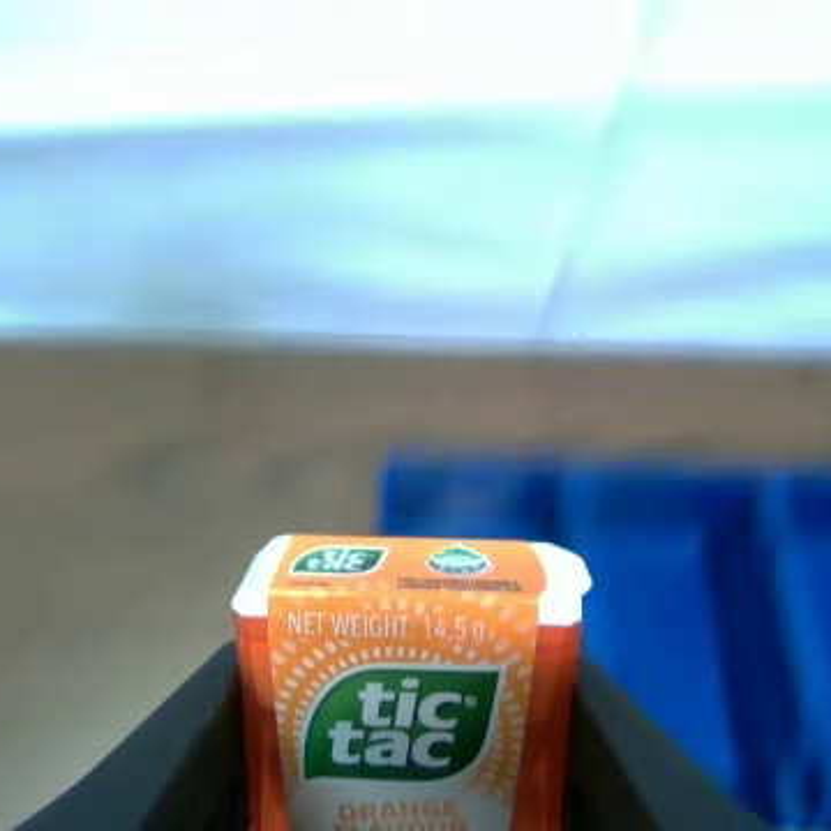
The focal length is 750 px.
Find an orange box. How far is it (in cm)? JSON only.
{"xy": [409, 635], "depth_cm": 7.6}
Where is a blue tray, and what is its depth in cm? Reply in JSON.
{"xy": [804, 635], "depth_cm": 33.7}
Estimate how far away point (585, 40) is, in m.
0.30
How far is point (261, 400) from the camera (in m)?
0.48
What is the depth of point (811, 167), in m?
0.36
